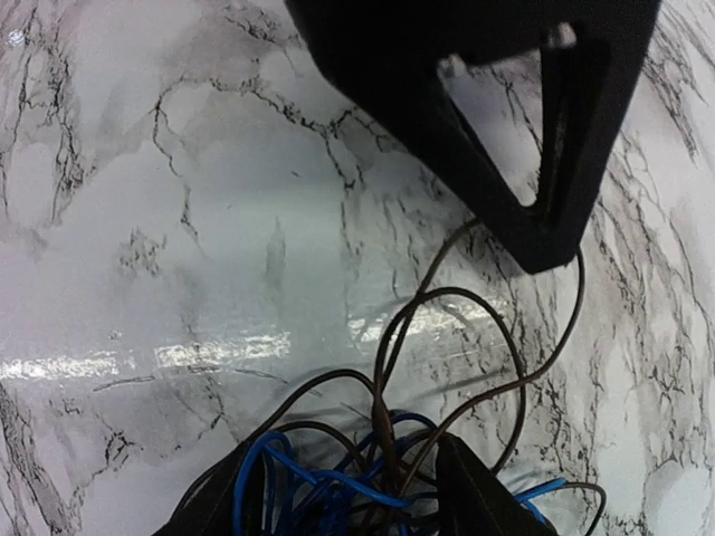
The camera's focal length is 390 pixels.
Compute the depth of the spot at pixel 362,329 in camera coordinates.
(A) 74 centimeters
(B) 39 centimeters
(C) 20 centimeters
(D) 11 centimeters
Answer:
D
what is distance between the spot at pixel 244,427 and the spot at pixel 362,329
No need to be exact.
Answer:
4 centimeters.
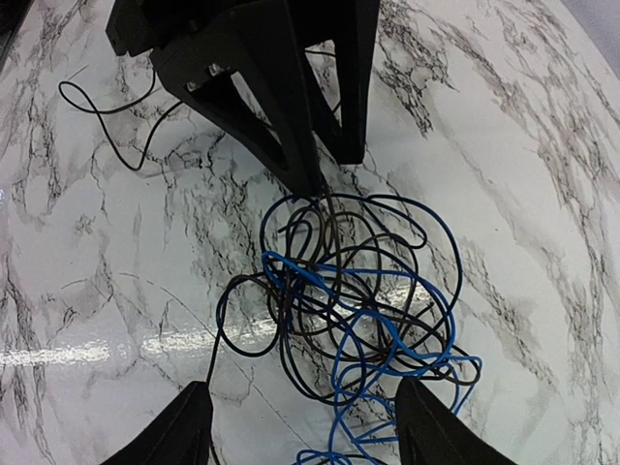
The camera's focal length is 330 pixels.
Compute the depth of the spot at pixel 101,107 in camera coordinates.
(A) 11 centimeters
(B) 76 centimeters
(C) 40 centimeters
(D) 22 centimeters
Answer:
D
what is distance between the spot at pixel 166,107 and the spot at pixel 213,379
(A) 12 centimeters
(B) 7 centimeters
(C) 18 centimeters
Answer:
C
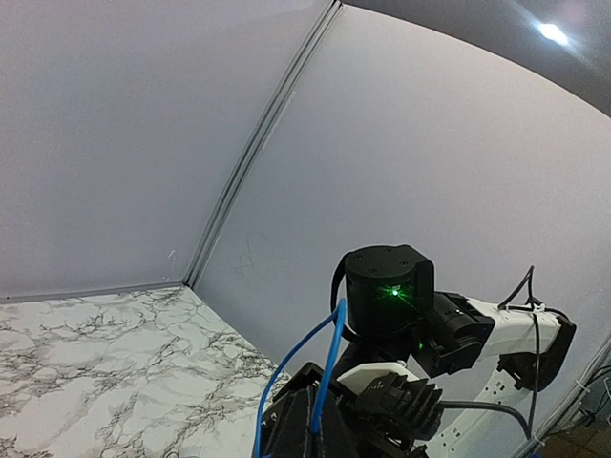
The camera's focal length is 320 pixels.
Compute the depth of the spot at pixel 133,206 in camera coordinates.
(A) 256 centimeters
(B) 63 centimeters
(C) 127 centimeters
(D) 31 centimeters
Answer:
B
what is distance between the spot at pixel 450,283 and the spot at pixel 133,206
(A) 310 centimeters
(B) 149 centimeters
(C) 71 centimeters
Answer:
C
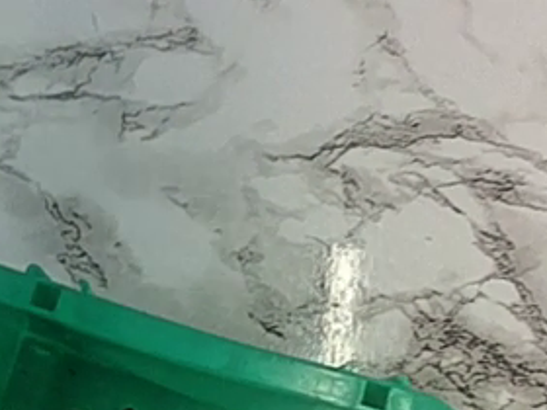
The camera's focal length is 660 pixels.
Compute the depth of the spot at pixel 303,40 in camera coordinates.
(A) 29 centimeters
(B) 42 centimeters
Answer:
A
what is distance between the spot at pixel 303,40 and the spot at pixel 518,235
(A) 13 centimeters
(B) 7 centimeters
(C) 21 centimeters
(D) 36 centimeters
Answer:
A
